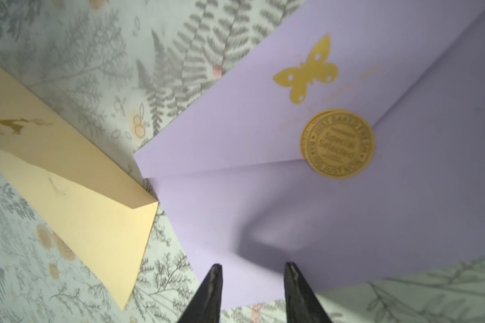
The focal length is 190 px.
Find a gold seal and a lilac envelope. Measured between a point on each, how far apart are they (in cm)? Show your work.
Gold seal: pixel (338, 138), depth: about 7.7 cm
Lilac envelope: pixel (429, 209), depth: about 7.0 cm
Gap in the image plane: about 4.0 cm
Depth gap = 7.7 - 7.0 = 0.7 cm
Distance = sqrt(gap in the image plane^2 + depth gap^2) = sqrt(4.0^2 + 0.7^2) = 4.1 cm
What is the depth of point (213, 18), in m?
0.090
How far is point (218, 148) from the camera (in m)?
0.099
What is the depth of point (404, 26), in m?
0.065
